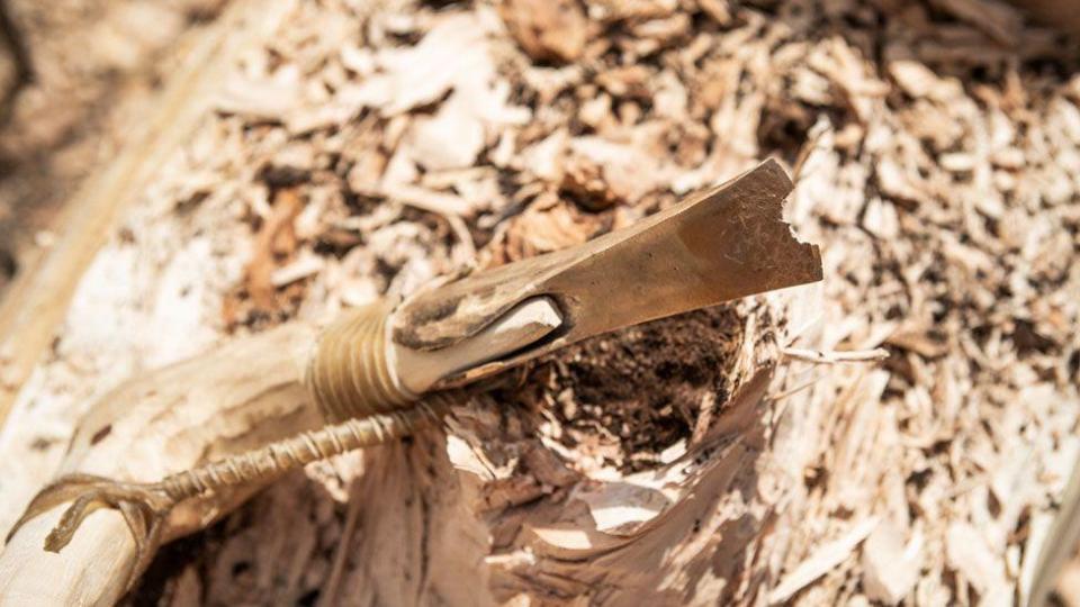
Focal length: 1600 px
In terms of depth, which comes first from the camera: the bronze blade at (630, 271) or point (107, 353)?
the bronze blade at (630, 271)
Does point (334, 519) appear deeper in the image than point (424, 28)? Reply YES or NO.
NO
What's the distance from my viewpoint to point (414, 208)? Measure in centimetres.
~70.1 cm
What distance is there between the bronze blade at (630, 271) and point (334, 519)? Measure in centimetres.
~18.9 cm
